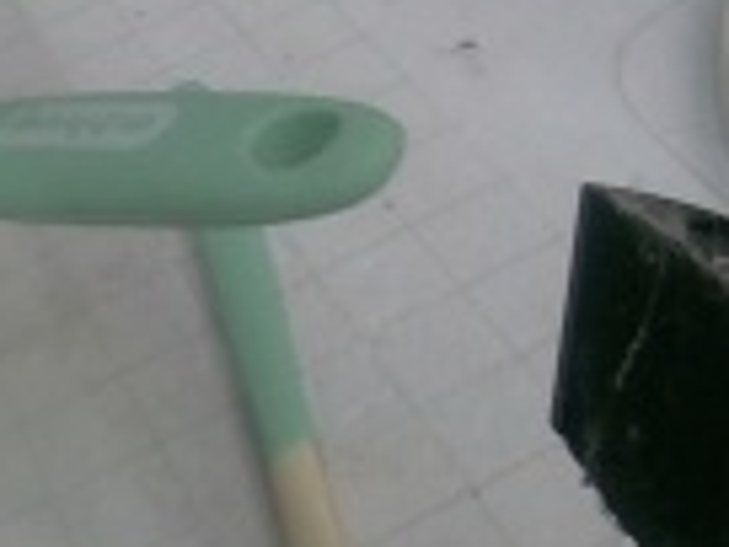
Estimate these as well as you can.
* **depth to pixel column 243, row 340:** 242 mm
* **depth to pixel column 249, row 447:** 233 mm
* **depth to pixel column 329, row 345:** 246 mm
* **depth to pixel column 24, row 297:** 259 mm
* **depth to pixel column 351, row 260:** 259 mm
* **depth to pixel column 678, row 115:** 276 mm
